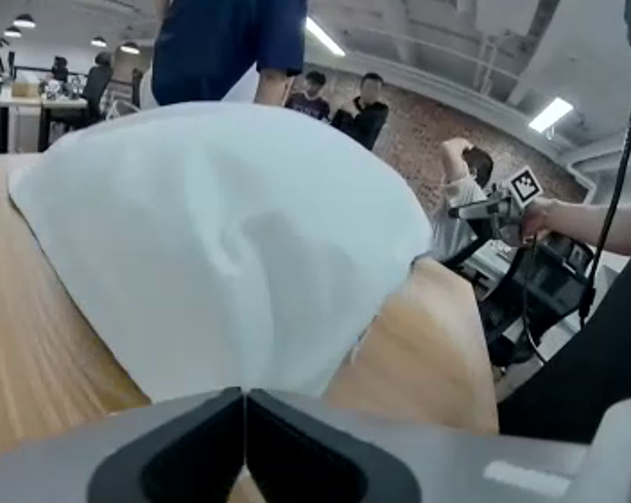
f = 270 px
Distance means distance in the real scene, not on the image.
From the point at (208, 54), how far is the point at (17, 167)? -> Roughly 69.5 centimeters
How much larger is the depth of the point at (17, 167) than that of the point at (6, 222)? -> Roughly 9.1 centimeters
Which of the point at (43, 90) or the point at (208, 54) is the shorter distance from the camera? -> The point at (208, 54)
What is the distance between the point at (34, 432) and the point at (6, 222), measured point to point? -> Roughly 24.6 centimeters
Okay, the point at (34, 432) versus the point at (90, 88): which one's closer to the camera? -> The point at (34, 432)
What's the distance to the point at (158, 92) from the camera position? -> Roughly 76.2 centimeters
